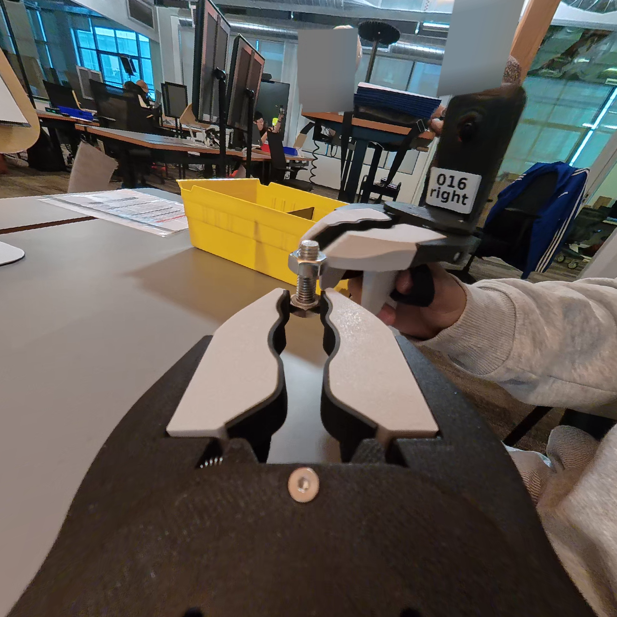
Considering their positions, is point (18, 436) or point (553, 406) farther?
point (553, 406)

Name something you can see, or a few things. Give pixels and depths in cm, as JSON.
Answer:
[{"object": "silver bolt", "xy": [305, 287], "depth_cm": 12.4}, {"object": "laminated sheet", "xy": [127, 207], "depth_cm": 56.8}, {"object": "silver hex nut", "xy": [307, 262], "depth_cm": 11.6}, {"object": "grey table", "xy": [100, 300], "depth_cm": 28.4}, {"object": "yellow bin", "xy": [247, 220], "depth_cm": 36.4}]

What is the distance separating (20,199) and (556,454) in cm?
90.7

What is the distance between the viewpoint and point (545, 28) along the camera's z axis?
1.776m

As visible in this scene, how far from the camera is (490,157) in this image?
17.5cm

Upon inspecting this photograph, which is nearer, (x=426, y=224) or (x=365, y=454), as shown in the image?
(x=365, y=454)

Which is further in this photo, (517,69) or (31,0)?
(31,0)

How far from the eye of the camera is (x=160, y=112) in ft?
11.185

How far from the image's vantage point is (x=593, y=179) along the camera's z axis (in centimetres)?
310.5

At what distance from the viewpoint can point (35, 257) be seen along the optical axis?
33.1cm

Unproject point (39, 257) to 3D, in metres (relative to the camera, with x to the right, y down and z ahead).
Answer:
(-0.348, -0.066, 0.335)

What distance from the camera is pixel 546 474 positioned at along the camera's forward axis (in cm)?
24.2

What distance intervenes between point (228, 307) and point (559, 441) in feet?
1.278

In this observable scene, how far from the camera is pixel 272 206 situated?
0.552 metres

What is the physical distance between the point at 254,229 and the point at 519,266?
7.604 ft

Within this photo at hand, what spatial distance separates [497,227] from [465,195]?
2436 mm

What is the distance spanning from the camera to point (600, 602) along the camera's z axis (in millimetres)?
154

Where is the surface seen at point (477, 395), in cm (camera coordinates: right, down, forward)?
(85.9, 44.2, 131.6)
